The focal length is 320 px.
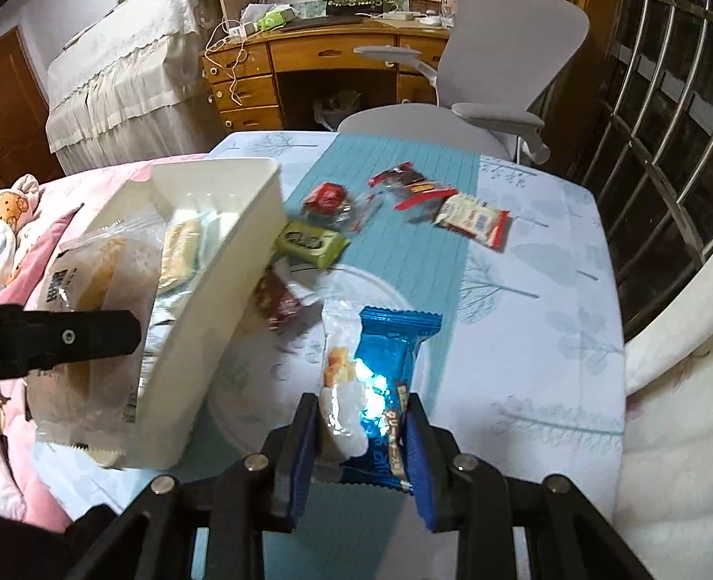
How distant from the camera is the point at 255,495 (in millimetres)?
63

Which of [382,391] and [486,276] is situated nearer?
[382,391]

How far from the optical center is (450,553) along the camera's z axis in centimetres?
16.7

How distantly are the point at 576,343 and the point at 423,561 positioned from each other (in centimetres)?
24.3

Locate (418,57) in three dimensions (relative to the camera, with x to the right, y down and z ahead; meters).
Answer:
(0.204, -0.794, 0.853)

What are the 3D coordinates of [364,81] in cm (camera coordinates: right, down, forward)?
(3.8, -108.2, 139.0)

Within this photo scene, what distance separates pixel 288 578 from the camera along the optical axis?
0.531ft

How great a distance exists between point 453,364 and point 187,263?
0.28 m

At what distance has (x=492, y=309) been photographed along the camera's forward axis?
0.28 metres

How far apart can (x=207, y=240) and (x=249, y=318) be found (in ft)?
0.40

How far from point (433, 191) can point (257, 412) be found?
29.3 cm

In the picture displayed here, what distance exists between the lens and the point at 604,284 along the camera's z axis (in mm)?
292

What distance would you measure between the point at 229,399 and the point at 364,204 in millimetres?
251

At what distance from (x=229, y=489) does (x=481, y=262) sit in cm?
31.1

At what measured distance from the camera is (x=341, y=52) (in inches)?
36.05

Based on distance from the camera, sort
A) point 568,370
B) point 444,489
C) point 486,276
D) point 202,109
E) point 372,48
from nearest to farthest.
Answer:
point 444,489, point 568,370, point 486,276, point 372,48, point 202,109

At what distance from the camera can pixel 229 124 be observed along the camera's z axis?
1.27 metres

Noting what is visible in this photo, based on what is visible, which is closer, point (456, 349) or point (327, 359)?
point (327, 359)

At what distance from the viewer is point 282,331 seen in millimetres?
282

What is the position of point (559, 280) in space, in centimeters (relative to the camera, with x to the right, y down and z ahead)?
(22.3, -1.5, 29.8)

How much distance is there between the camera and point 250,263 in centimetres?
28.5

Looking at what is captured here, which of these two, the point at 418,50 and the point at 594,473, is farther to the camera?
the point at 418,50

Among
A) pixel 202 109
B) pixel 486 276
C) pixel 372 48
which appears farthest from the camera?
pixel 202 109
